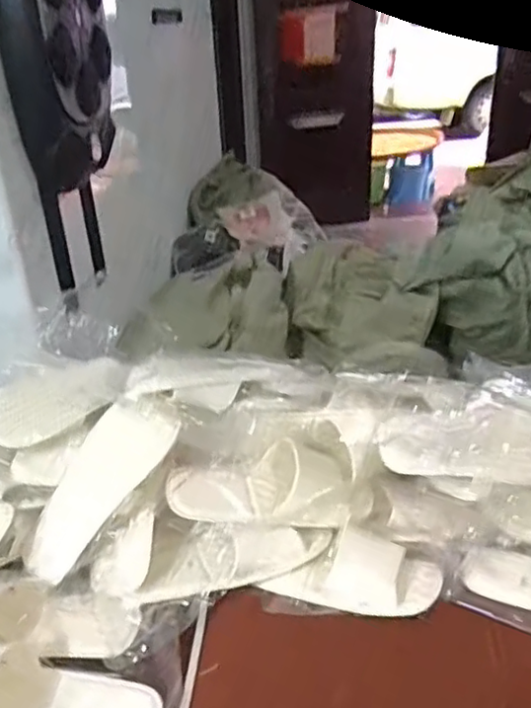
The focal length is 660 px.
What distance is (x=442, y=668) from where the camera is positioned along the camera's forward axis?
2.174 ft

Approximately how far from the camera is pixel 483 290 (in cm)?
231.5

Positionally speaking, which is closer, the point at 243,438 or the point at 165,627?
the point at 165,627

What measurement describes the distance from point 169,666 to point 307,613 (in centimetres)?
16.6

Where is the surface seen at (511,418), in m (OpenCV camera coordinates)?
(0.304, 0.084, 0.855)

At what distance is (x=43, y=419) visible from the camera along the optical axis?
88.1 cm

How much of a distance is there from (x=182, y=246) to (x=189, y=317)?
788 millimetres

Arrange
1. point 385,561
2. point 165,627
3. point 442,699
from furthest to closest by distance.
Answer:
point 385,561
point 165,627
point 442,699

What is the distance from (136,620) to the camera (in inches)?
27.52

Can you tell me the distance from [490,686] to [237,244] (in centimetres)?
218.3

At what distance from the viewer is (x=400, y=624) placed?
71.0 centimetres

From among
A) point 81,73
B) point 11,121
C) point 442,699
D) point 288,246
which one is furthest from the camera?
point 288,246

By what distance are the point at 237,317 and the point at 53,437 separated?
122.4 centimetres

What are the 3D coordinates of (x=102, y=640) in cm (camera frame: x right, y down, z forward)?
(-17.7, 31.1, 67.1)

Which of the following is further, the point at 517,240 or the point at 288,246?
the point at 288,246

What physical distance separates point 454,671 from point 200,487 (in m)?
0.346

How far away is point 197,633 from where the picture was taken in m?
0.700

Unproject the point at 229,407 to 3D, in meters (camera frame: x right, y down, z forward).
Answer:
(-0.046, 0.068, 0.818)

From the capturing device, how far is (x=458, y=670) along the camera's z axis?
66.0cm

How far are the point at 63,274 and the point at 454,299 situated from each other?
1322 mm

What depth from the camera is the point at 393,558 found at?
77.3cm

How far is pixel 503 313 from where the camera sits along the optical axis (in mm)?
2268

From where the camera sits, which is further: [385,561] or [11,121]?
[11,121]
